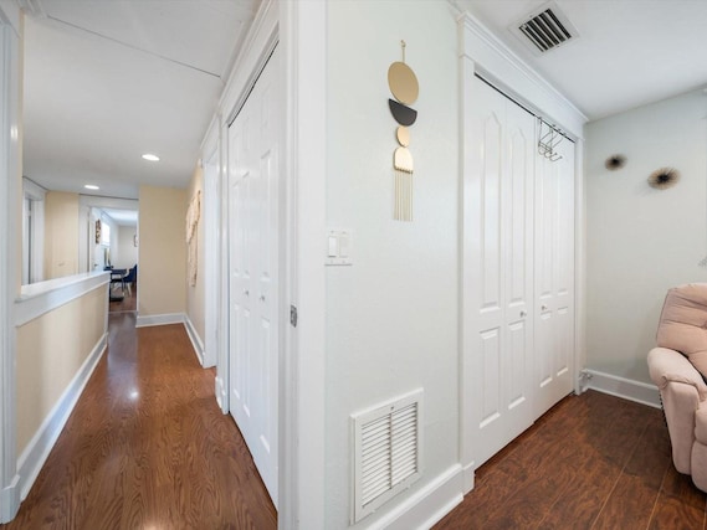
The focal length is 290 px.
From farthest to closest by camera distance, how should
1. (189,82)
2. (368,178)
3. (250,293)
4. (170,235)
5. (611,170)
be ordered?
(170,235) > (611,170) > (189,82) > (250,293) > (368,178)

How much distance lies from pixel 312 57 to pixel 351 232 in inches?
22.6

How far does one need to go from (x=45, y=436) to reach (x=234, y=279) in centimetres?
136

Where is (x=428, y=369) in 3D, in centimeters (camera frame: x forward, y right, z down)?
(128, 32, 46)

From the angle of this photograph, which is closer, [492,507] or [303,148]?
[303,148]

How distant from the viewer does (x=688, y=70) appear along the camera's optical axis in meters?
1.91

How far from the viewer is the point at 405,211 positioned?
1191 millimetres

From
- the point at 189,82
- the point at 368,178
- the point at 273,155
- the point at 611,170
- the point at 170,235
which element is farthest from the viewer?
the point at 170,235

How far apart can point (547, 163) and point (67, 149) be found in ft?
15.4

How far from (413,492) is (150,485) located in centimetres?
129

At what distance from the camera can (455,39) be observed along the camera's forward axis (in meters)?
1.42

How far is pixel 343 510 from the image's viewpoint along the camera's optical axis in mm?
1001

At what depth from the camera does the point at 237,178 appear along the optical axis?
1903 millimetres

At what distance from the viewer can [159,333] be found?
435 cm

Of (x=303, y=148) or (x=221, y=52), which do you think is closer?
(x=303, y=148)

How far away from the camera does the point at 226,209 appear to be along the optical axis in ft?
7.13

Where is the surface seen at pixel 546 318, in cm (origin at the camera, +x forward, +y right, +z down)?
(211, 137, 38)

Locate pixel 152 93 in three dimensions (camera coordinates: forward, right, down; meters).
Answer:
(2.11, -1.47, -1.25)

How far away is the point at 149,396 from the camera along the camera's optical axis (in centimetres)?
237

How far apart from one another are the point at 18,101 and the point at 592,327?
407 centimetres

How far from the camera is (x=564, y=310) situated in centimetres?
233

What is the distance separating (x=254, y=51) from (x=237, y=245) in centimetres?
109

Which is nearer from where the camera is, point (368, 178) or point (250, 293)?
point (368, 178)
